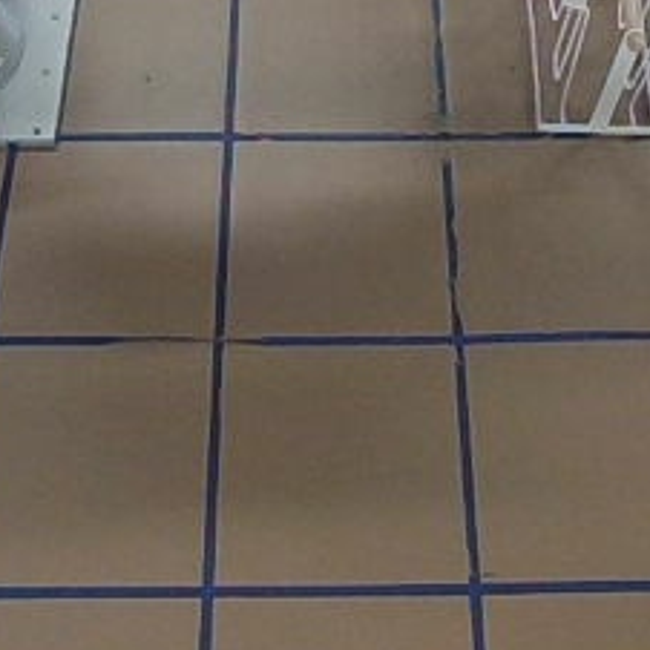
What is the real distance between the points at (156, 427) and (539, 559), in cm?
37.5
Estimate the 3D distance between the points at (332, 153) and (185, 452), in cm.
35.9
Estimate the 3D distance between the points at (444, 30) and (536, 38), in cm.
10.7
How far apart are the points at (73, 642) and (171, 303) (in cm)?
32.5
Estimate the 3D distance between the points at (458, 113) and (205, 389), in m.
0.417
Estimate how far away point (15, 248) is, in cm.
111.6
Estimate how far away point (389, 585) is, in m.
0.948
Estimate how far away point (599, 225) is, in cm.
112.1
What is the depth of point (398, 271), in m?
1.095
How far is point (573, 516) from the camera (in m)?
0.975
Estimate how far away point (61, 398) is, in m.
1.034
